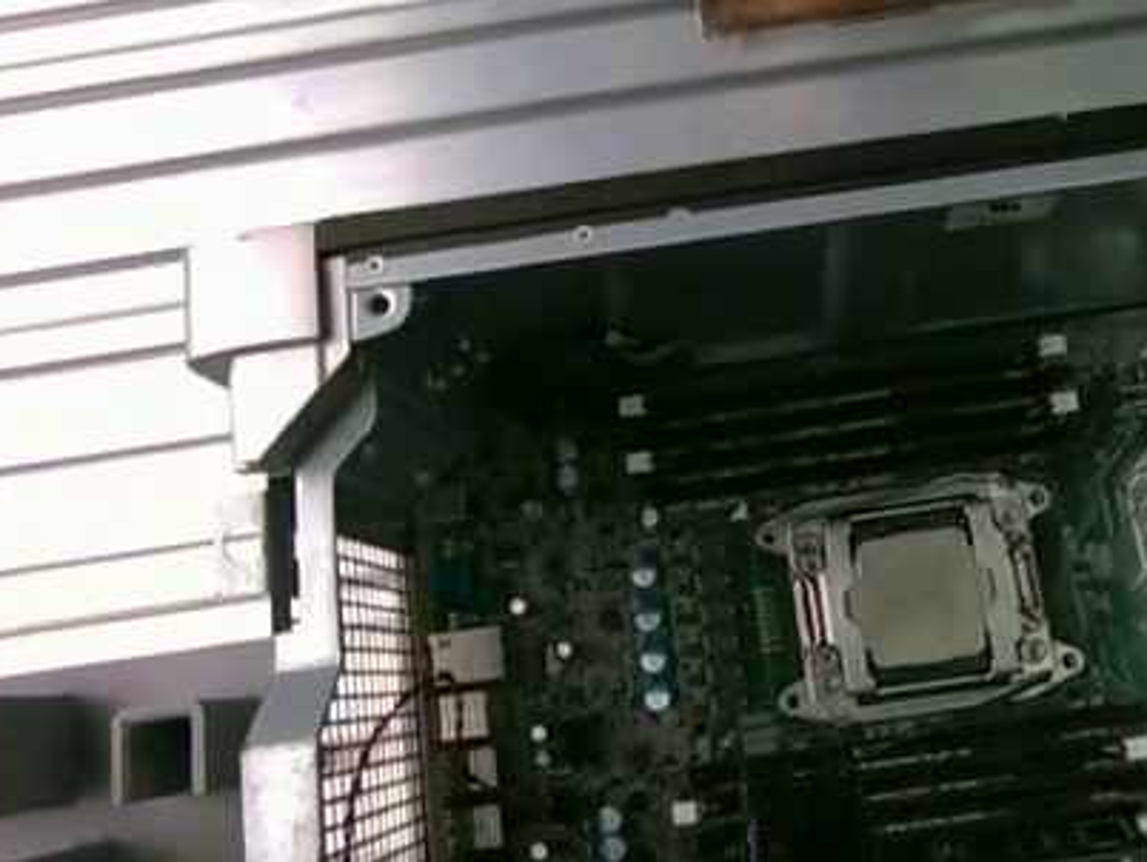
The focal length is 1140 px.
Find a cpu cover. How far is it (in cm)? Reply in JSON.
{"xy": [820, 586], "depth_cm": 38.7}
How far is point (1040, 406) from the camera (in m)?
0.398
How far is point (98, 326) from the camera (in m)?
0.447
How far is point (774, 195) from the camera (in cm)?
26.7
